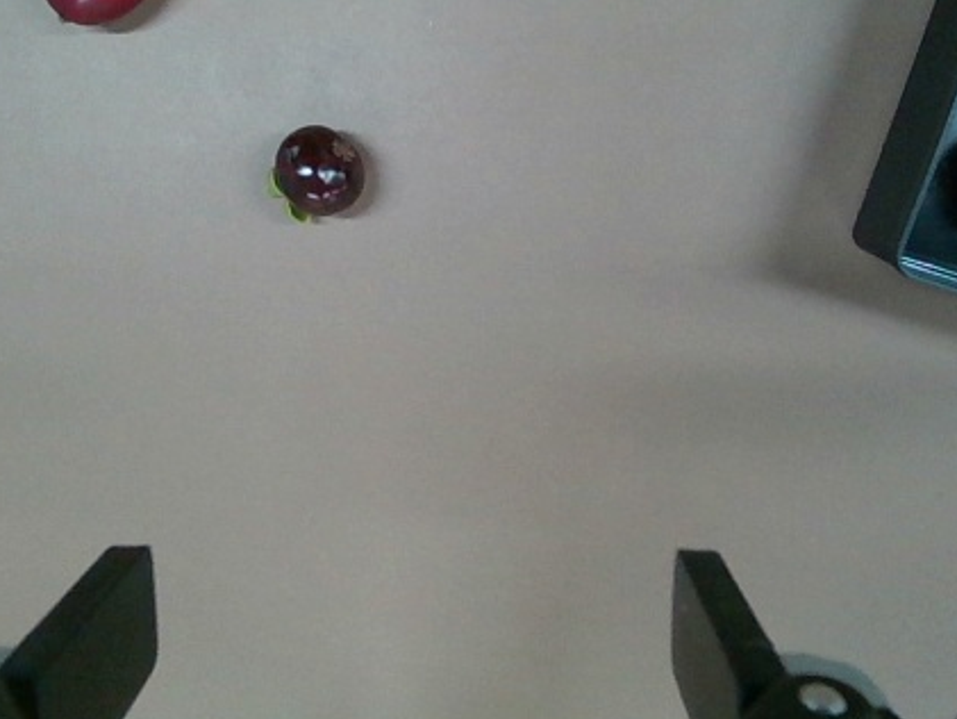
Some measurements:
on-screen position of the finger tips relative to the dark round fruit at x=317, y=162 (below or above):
below
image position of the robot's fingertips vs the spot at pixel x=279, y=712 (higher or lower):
higher
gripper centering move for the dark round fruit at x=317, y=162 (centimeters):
8.9 to the left, 9.1 up
